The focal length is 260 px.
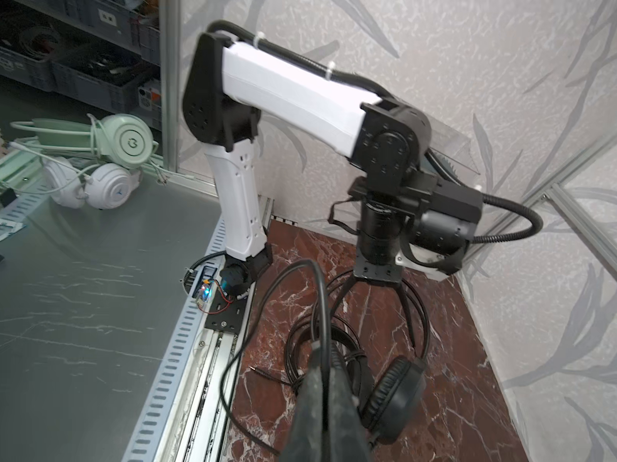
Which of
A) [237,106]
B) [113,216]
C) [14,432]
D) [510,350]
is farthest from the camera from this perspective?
[510,350]

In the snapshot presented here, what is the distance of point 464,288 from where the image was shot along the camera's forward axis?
93.0 cm

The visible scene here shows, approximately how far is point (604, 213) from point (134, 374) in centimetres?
106.5

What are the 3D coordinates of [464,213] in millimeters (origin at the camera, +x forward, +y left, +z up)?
(256, -159, 16)

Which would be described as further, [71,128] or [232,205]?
[71,128]

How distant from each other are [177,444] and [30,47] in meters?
2.493

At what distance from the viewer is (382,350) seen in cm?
64.2

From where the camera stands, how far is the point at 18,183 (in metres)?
0.589

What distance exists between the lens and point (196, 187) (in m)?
0.755

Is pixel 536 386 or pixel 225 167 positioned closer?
pixel 225 167

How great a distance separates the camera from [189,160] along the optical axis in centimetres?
76.4

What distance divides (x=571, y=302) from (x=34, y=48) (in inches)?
117.65

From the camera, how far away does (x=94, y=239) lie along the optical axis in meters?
0.569

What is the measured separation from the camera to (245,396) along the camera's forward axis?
485 mm

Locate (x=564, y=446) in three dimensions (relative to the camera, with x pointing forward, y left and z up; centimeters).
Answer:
(56.5, -59.1, -46.4)

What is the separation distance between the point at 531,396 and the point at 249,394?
28.54 inches

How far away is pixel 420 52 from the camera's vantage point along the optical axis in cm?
55.5
